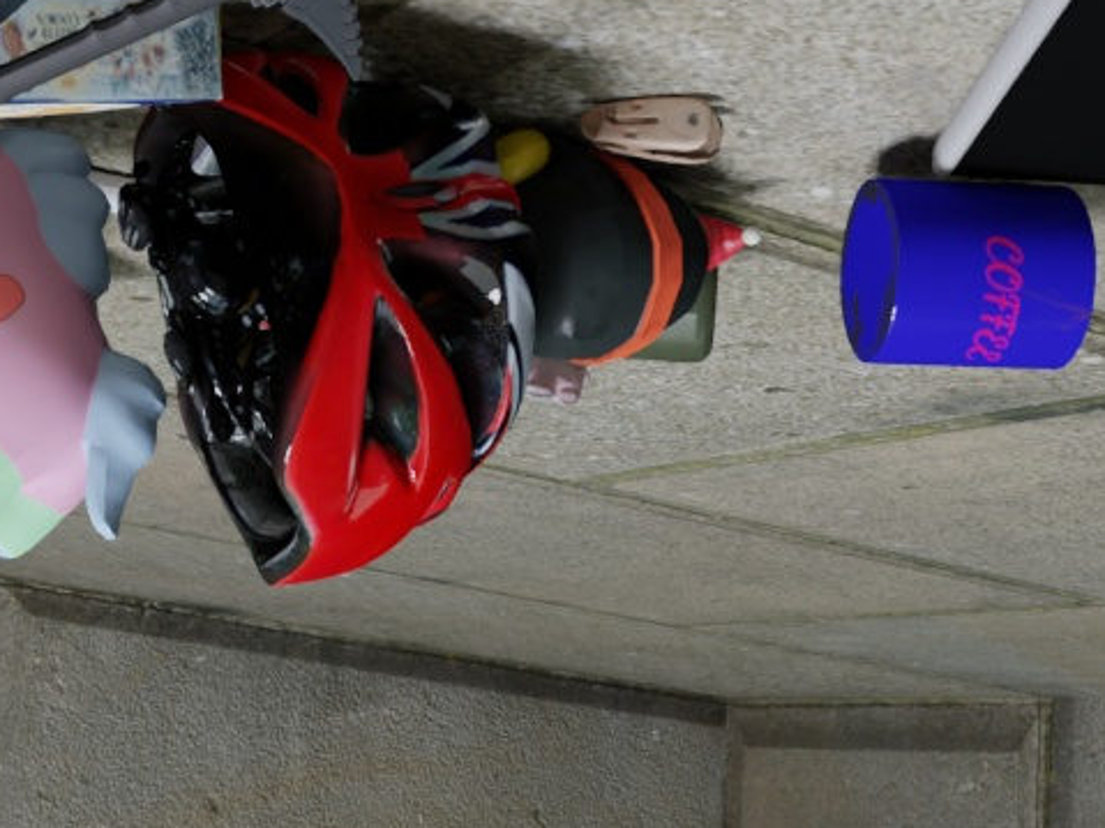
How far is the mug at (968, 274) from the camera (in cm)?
92.2
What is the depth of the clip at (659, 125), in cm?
89.7
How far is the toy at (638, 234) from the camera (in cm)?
96.5
